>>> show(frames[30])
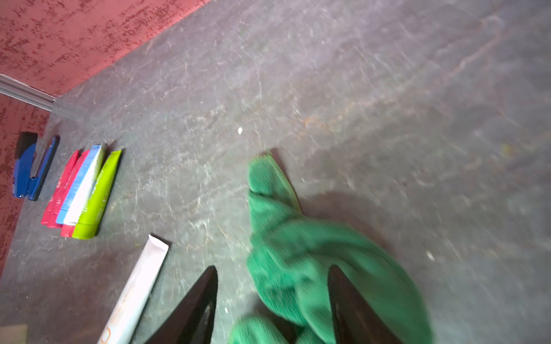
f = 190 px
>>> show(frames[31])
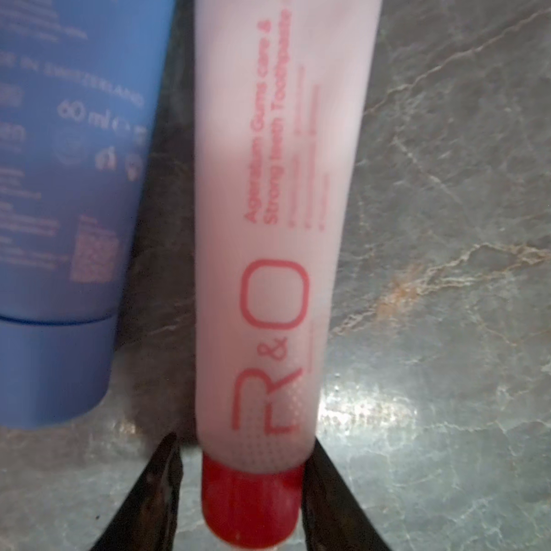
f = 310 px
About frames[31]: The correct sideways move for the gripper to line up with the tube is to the left.
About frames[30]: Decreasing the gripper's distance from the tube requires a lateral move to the left.
